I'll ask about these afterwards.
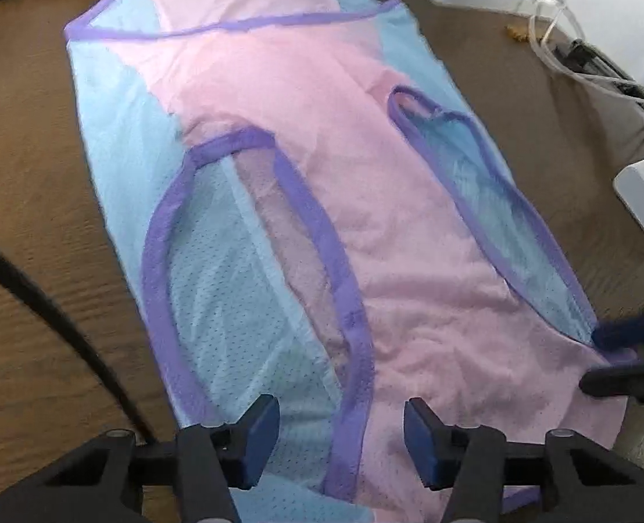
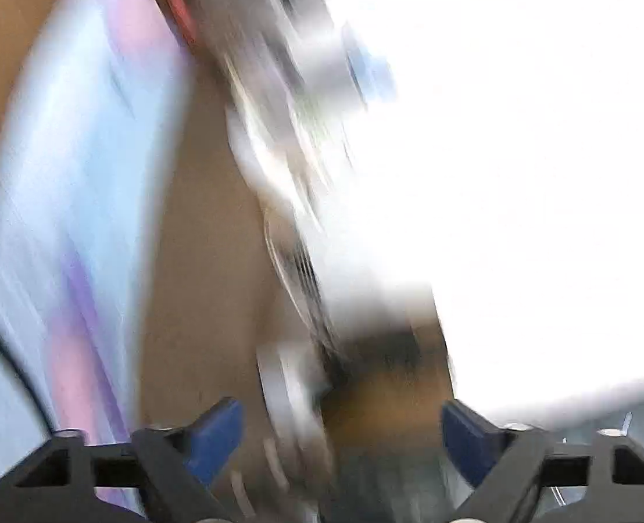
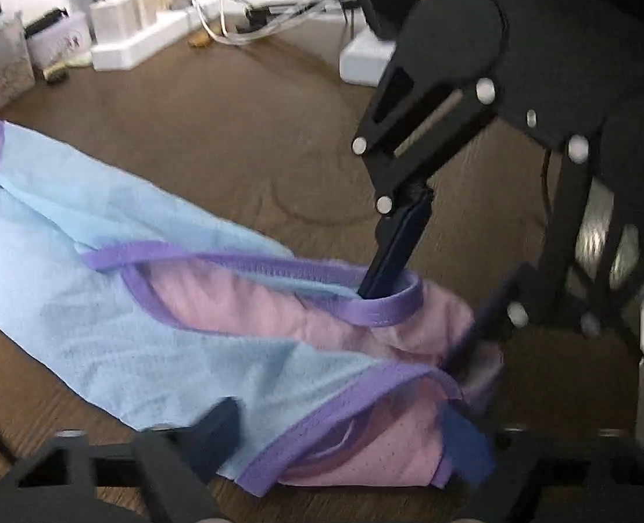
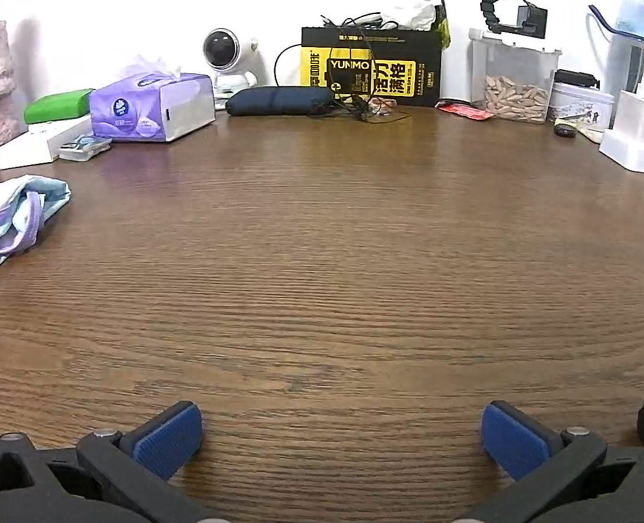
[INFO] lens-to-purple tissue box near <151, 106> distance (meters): 0.426
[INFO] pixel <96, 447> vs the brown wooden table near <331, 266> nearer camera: pixel <96, 447>
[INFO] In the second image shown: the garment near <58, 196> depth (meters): 0.213
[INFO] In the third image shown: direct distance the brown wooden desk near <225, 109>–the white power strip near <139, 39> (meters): 0.216
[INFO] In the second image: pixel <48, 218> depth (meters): 0.203
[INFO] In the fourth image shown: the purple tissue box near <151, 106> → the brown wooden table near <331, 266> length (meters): 0.316
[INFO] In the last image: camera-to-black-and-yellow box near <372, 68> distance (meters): 0.537
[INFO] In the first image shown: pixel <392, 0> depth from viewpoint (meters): 0.389
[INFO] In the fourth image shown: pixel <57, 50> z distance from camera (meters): 0.614
